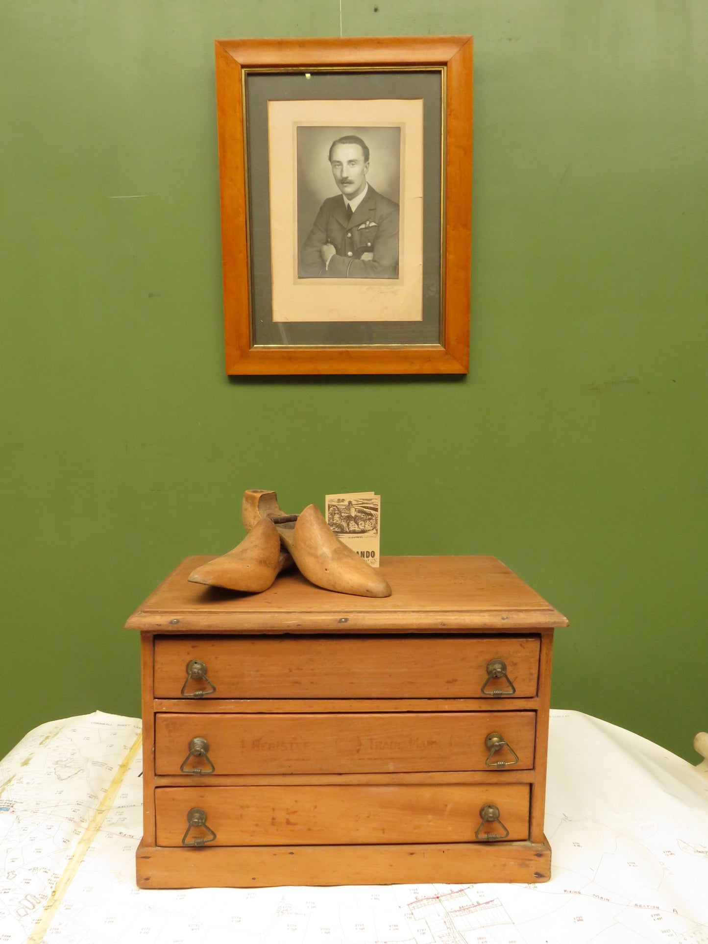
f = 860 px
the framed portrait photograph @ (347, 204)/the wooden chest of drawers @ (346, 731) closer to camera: The wooden chest of drawers
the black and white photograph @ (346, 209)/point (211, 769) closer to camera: Point (211, 769)
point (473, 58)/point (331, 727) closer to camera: Point (331, 727)
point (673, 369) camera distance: 101 cm
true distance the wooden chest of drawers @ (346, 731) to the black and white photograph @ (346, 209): 56 cm
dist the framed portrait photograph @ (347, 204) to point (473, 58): 21 cm
